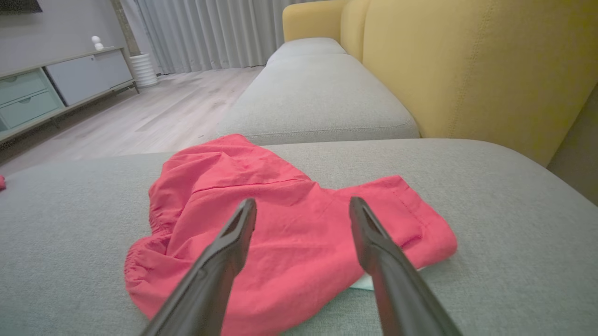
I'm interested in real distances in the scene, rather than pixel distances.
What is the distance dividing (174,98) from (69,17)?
1318 millimetres

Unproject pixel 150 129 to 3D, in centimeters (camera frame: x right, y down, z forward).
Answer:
(-108.5, -41.8, 164.8)

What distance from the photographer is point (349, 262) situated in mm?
195

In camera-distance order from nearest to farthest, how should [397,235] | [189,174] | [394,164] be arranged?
[397,235] < [189,174] < [394,164]

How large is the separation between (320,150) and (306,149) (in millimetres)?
25

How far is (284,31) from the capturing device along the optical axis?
2479 mm

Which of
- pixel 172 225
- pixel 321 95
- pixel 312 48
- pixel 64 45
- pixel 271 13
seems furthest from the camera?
pixel 271 13

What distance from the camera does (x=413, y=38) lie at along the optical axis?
2.156 ft

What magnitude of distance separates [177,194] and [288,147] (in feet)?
0.711

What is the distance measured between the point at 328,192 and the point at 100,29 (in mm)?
3617

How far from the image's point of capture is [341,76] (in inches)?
33.38

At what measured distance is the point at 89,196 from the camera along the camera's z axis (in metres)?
0.333

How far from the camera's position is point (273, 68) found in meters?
1.145

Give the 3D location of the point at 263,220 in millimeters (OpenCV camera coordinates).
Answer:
(-36, 34, 234)

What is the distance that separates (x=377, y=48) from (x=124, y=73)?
2722mm

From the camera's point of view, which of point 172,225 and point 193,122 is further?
point 193,122

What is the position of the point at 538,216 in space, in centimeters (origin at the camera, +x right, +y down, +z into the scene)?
(26.7, 3.3, 24.5)

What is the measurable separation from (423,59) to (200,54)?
3672 millimetres

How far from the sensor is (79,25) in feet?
7.267

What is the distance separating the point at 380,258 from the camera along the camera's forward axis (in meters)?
0.074

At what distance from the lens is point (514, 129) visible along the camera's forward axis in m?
0.494

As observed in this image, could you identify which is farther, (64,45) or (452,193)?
(64,45)

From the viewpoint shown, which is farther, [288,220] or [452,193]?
[452,193]
